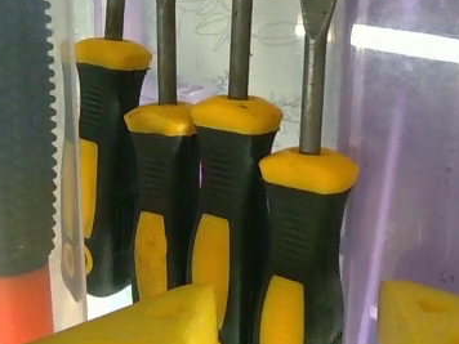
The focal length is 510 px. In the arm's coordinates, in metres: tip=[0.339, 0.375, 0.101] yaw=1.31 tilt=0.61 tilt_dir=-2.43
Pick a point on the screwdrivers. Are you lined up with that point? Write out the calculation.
Screwdrivers: at (297, 284)
Spot straight below the gripper: (299, 307)
Offset right in the image ≈ 0.001 m
Offset up in the image ≈ 0.005 m
Image right, in the arm's axes = (cos(yaw), sin(yaw)) = (cos(1.31), sin(1.31)) = (0.258, 0.966)
Image up, in the arm's axes = (-sin(yaw), cos(yaw)) = (-0.966, 0.258)
Move = offset right × image right + offset up × image up = 0.001 × (0.258, 0.966) + 0.005 × (-0.966, 0.258) = (-0.005, 0.002) m
Target = tip + move = (0.339, 0.375) + (-0.005, 0.002) = (0.334, 0.377) m
Length of the move = √((-0.005)² + 0.002²) = 0.005 m
Lined up (within 0.02 m)? 0.005 < 0.02, so yes
